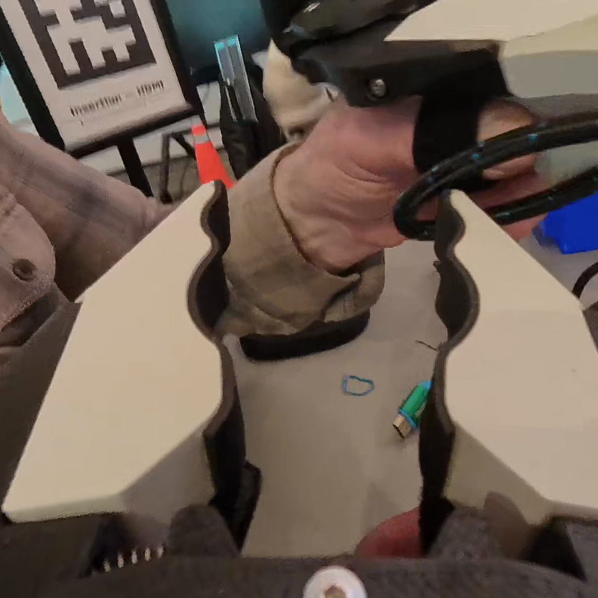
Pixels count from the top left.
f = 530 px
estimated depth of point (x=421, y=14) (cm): 14
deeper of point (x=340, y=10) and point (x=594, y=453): point (x=340, y=10)
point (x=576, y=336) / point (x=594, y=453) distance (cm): 2
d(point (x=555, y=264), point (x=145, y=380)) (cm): 50
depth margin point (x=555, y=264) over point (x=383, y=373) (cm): 7
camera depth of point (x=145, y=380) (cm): 8
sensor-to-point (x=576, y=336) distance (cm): 8
